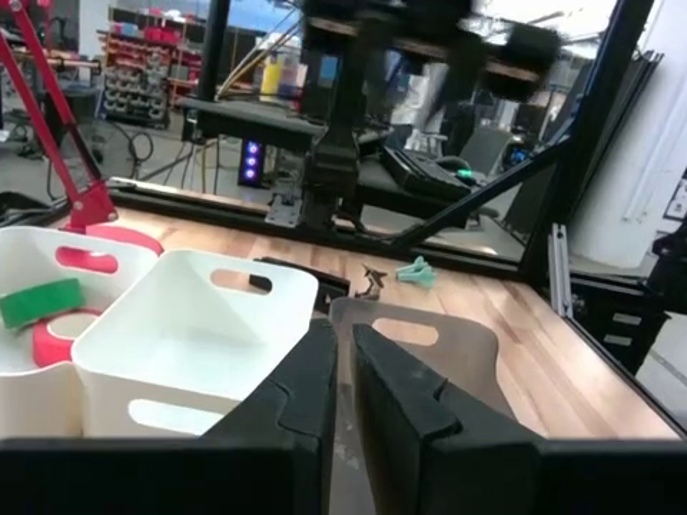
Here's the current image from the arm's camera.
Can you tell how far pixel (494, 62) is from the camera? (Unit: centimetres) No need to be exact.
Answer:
Approx. 35 cm.
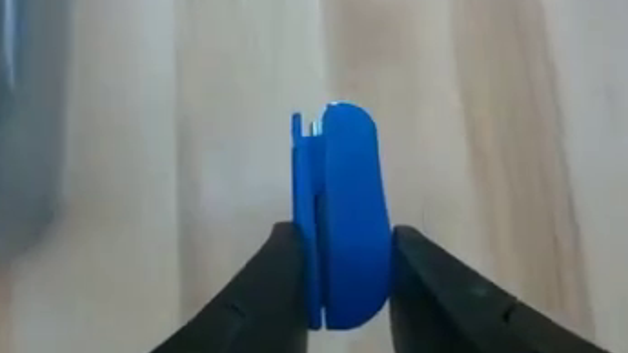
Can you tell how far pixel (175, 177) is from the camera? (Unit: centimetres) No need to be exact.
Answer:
Approx. 19 cm.
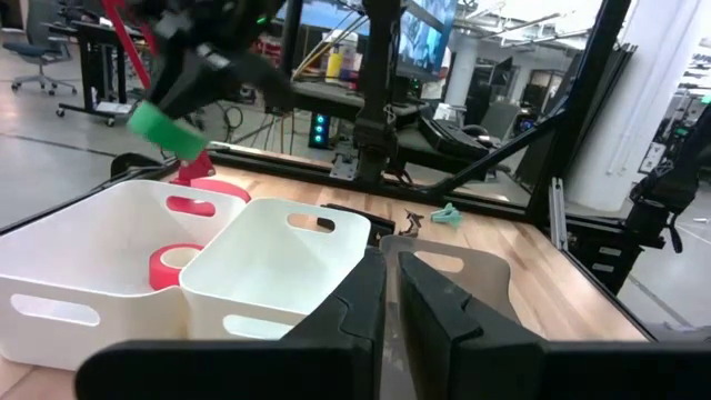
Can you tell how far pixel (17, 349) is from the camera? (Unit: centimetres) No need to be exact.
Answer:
Approx. 26 cm.
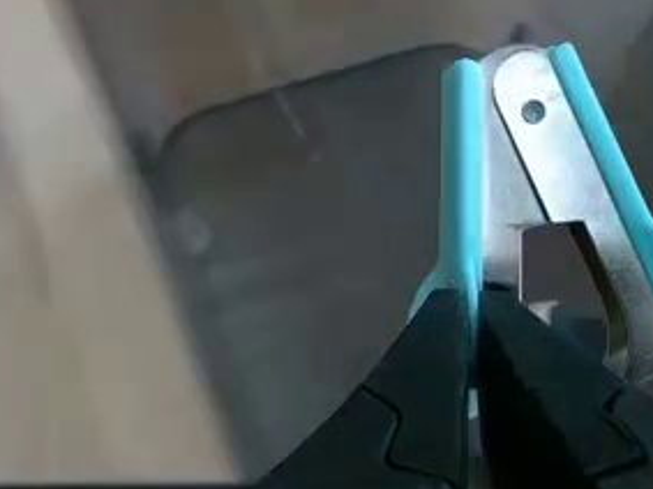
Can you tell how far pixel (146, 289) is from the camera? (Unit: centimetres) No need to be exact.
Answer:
Approx. 22 cm.
